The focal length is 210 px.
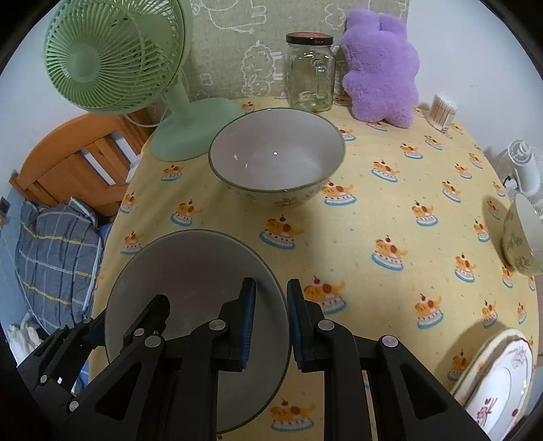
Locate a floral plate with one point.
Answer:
[499, 383]

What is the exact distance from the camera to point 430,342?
139 mm

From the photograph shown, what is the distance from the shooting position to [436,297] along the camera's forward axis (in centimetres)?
15.9

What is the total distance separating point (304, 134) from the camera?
206 millimetres

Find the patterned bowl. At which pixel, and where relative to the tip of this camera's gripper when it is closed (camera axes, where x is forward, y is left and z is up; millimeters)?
(276,157), offset (92, -6, 119)

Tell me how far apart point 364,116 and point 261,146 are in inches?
7.86

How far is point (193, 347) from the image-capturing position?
0.203 ft

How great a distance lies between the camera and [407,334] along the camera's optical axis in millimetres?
148

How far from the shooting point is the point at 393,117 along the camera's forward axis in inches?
10.45

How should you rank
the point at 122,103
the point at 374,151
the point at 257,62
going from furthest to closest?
the point at 257,62
the point at 374,151
the point at 122,103

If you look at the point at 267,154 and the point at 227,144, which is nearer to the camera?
the point at 227,144

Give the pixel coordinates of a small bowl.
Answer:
(521, 237)

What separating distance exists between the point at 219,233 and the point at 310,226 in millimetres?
116

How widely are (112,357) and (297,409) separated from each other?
0.494 feet

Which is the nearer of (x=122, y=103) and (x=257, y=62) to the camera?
(x=122, y=103)

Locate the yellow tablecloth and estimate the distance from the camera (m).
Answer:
(390, 210), 0.210 m

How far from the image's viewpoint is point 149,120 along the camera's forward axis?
377 millimetres

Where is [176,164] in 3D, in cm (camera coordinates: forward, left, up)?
(27.9, 13.9, 10.3)

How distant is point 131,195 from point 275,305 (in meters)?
0.279

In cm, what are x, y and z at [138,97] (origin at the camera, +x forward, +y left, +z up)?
(16.9, 15.3, 15.8)

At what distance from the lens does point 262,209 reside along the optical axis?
22.6 cm
